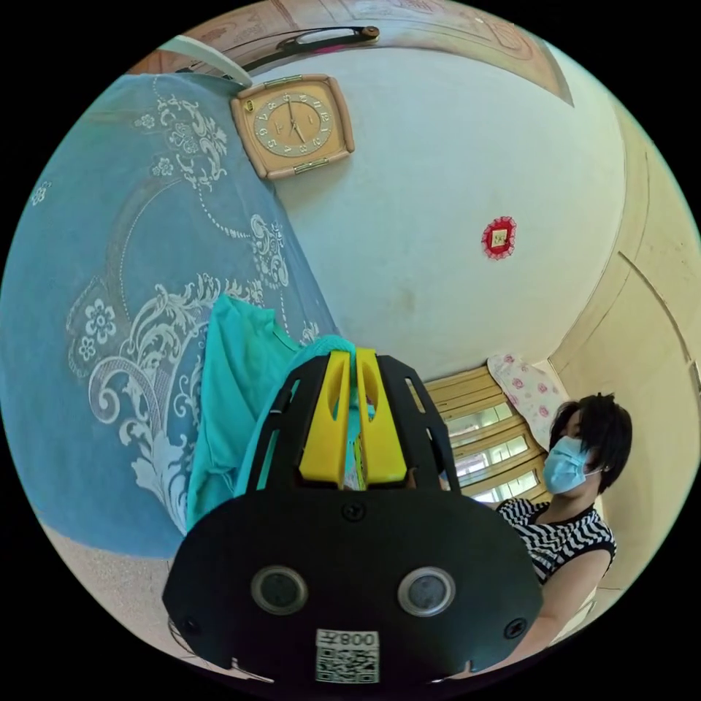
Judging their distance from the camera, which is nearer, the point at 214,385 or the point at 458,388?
the point at 214,385

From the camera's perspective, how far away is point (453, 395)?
80.87 inches

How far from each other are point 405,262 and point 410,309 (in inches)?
14.83

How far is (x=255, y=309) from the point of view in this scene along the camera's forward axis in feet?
1.359

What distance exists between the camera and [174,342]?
0.207 meters

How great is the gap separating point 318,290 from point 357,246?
312mm

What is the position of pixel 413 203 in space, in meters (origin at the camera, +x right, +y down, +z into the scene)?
(0.294, -0.734, 0.802)

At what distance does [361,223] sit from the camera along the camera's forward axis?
2.859 feet

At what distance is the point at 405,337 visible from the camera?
160.8 centimetres

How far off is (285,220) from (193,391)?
81.9 centimetres

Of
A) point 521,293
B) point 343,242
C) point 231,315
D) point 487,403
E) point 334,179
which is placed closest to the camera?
point 231,315

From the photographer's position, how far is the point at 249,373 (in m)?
0.324

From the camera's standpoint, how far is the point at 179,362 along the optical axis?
0.209 metres

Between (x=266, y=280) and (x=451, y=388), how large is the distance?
7.075 ft

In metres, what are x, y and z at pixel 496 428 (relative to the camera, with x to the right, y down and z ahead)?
(1.506, 0.759, 1.742)

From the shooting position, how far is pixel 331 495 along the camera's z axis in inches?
2.01

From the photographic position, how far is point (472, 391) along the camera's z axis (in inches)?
79.33

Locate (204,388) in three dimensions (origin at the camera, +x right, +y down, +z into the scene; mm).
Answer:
(-203, 45, 233)

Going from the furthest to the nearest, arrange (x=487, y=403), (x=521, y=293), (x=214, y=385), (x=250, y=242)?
(x=487, y=403)
(x=521, y=293)
(x=250, y=242)
(x=214, y=385)

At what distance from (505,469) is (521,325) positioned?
1458 millimetres

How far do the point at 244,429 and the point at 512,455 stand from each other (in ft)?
7.828

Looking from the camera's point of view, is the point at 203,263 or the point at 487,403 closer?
the point at 203,263
